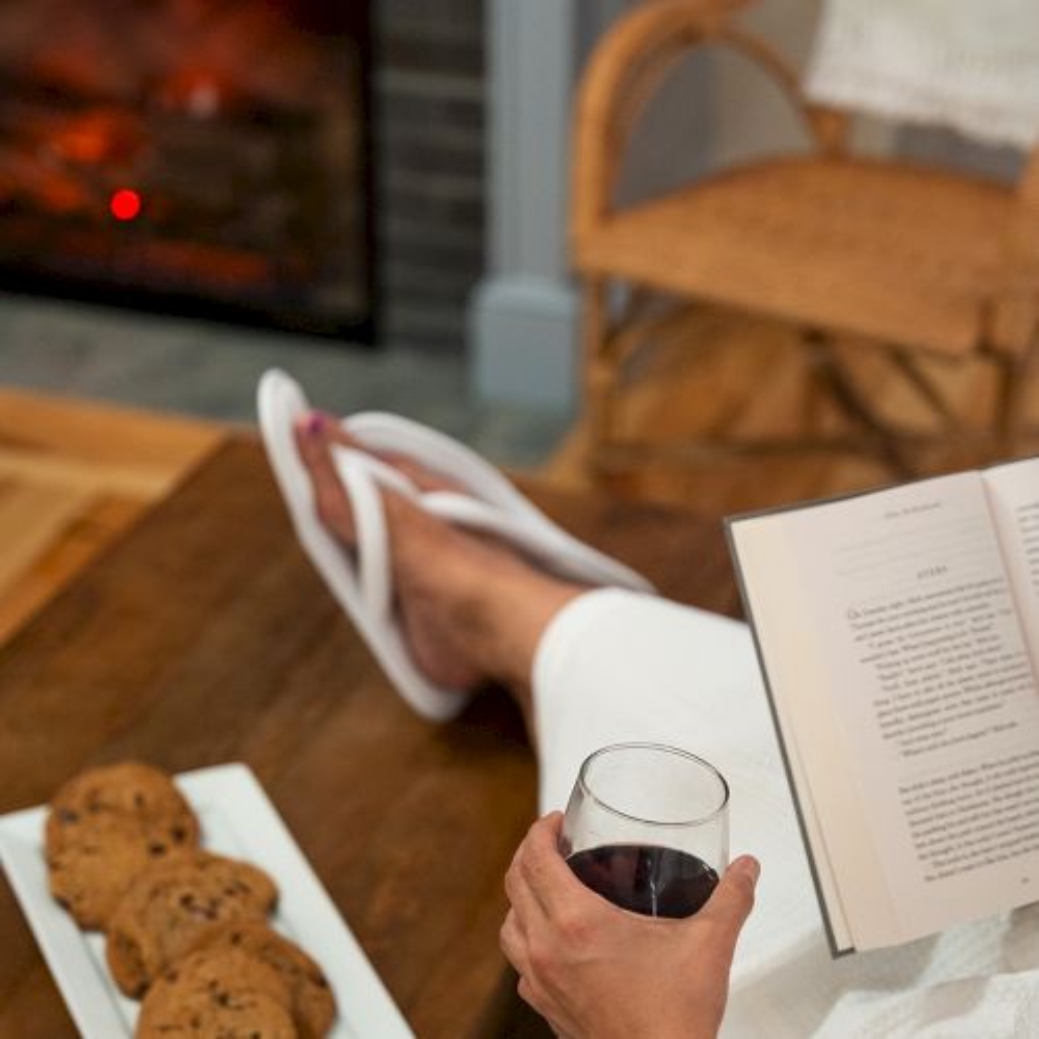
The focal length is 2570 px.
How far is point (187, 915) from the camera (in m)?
1.533
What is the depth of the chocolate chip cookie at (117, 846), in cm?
159.8
